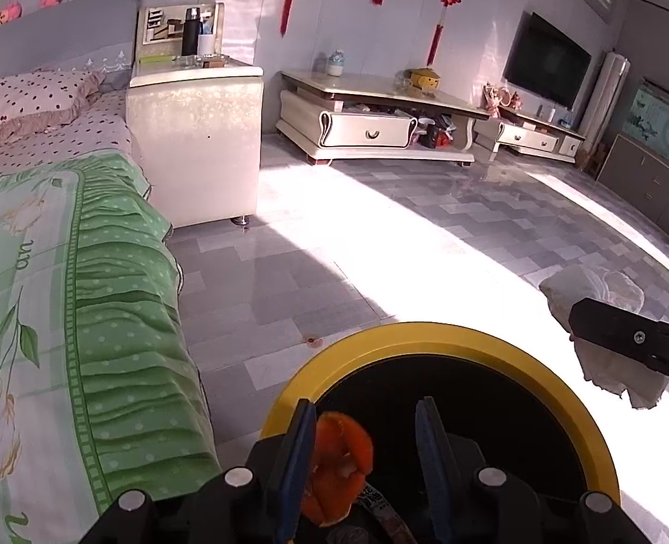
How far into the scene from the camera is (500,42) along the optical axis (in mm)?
2639

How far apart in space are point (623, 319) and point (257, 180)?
50.74 inches

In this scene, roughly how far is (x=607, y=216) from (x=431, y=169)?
5.867 ft

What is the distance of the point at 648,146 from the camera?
3076mm

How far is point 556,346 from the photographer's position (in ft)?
3.58

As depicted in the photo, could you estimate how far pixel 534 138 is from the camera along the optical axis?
3.22m

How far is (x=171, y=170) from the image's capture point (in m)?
1.09

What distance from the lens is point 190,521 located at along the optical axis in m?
0.06

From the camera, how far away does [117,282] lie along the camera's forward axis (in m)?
0.33

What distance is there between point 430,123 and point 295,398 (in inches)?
94.06

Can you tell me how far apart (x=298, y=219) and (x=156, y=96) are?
75.6 centimetres

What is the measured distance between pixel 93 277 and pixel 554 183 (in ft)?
11.42

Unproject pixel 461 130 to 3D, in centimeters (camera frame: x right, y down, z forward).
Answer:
(88.7, -104.1, 237.4)

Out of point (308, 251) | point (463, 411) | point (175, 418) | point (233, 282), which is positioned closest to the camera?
point (175, 418)

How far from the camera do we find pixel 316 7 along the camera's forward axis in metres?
1.92

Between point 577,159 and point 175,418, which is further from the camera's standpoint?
point 577,159

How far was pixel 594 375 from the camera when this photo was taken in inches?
5.33

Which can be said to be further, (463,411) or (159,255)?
(159,255)

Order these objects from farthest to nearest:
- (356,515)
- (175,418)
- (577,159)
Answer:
(577,159)
(356,515)
(175,418)

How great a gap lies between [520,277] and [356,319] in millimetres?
807

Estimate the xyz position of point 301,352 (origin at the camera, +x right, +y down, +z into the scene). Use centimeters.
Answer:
(-8.9, 21.0, 93.5)

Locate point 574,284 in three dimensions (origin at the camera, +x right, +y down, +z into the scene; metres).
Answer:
(0.114, 0.003, 0.146)

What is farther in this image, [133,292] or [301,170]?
[301,170]
